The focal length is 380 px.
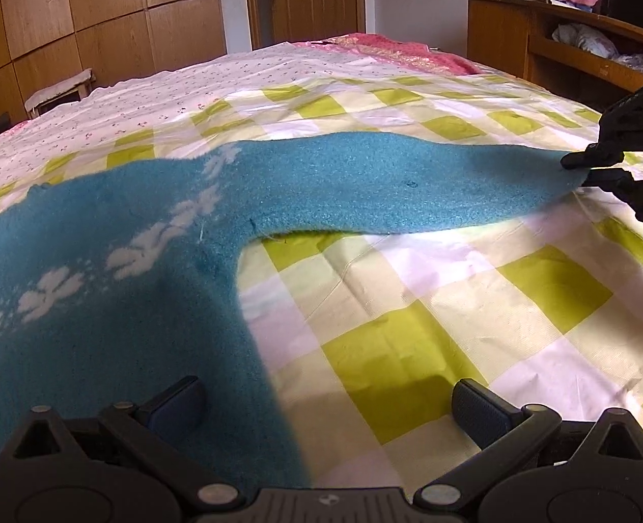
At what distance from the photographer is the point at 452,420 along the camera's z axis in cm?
13.6

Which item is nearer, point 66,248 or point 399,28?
point 66,248

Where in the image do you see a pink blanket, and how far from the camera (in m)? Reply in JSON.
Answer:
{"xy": [392, 49], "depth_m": 0.916}

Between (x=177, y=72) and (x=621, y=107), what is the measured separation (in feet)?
3.313

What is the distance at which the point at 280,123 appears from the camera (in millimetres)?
391

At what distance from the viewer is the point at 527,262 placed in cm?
20.8

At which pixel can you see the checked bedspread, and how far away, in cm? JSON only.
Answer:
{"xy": [453, 327], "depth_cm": 17.4}

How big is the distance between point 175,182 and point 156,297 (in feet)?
0.354

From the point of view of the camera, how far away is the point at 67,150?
0.474 meters

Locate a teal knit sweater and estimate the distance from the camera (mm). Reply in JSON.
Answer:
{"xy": [86, 296], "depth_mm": 190}

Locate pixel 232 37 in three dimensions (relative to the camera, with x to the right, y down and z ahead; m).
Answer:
(-0.611, -1.559, 2.251)

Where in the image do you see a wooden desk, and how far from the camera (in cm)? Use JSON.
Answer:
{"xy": [580, 57], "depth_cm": 83.9}

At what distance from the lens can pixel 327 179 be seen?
238mm

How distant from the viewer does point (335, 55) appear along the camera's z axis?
33.48 inches

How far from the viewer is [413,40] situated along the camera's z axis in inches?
91.07

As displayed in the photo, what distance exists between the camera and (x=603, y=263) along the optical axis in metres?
0.202

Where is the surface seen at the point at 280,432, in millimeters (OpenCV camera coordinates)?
(-16, 65, 135)

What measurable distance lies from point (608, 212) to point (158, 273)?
338mm

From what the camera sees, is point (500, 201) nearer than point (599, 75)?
Yes

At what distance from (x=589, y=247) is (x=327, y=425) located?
212 millimetres

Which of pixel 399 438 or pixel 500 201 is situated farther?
pixel 500 201
